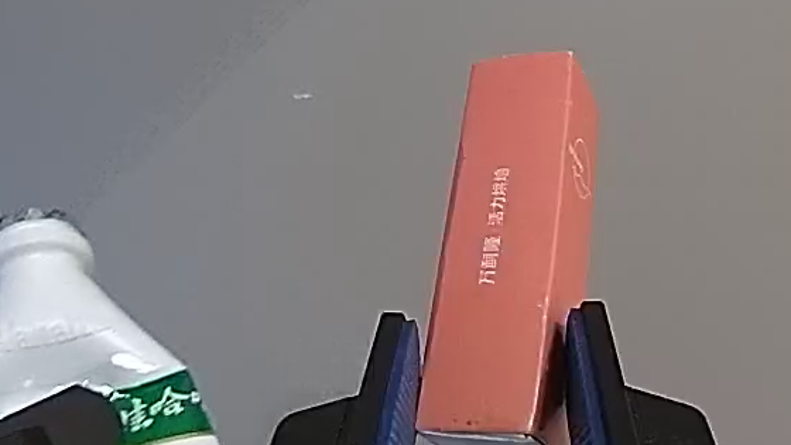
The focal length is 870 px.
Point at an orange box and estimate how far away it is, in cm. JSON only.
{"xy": [519, 219], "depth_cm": 13.0}
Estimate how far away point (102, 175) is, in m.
0.429
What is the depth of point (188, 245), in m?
0.381
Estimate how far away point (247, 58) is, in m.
0.453
